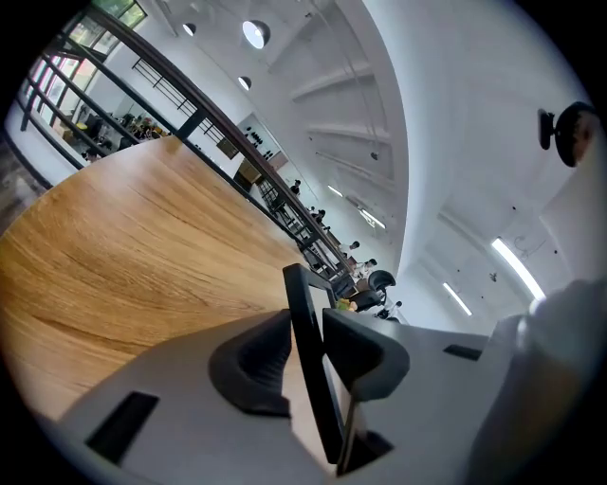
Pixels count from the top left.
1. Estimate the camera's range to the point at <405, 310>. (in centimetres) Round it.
I'd say 394 cm.
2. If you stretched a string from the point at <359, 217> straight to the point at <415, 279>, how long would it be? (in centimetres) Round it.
About 319 cm, straight-line.
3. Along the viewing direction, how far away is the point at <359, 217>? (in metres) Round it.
Looks like 5.57 m.
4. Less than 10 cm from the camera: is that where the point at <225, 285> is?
nope
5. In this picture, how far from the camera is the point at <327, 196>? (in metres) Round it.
Approximately 5.68 m.
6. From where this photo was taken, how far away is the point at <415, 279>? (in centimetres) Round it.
Approximately 420 cm.
